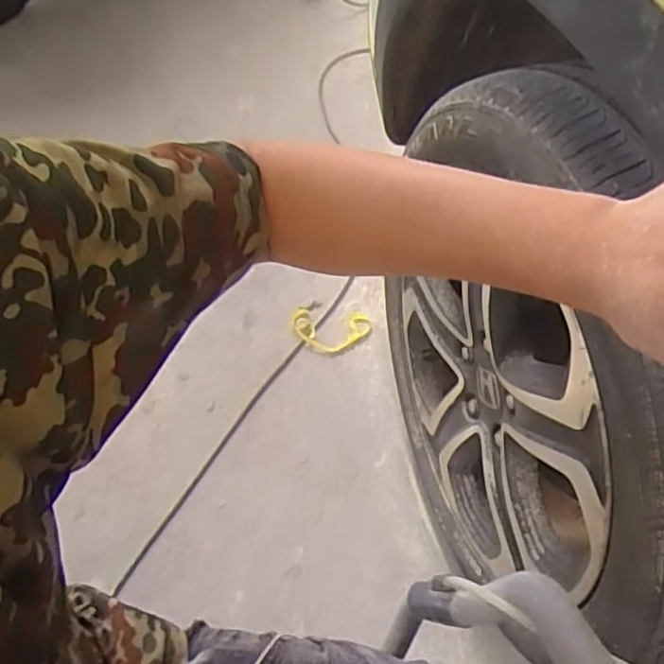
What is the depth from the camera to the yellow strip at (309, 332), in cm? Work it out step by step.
Edges: (291, 322), (371, 330)
Real size across the view ≈ 14.2 cm
Apparent size = √((371 - 291)² + (330 - 322)²) = 80 px
Focal length ≈ 650 px
Depth = focal length × real size / apparent size = 650 × 14.2 / 80 = 115.4 cm
